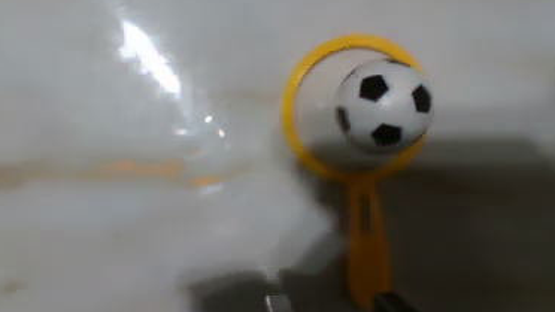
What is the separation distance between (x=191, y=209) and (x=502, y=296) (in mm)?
133

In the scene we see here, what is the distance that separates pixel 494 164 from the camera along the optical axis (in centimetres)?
28.4

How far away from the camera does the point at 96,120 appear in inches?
10.57

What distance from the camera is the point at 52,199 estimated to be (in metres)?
0.270

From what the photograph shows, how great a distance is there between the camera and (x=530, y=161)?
285mm

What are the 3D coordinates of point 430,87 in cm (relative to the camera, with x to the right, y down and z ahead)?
(6.1, -2.8, 27.9)

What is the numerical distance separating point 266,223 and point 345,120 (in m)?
0.054

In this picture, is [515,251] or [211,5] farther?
[515,251]

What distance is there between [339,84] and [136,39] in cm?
8.4

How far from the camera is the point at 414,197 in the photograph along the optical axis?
0.283 m

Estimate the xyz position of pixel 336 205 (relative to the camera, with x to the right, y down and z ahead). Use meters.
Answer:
(0.024, 0.020, 0.280)

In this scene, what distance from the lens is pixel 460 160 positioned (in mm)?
283

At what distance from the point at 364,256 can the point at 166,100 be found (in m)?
0.103

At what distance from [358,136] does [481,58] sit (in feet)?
0.208

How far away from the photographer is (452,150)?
11.12 inches

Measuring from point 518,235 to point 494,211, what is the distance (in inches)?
0.55

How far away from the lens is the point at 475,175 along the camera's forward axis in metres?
0.284

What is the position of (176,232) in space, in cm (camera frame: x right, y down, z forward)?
(-4.1, 3.1, 27.5)

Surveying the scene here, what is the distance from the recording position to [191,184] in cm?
27.4
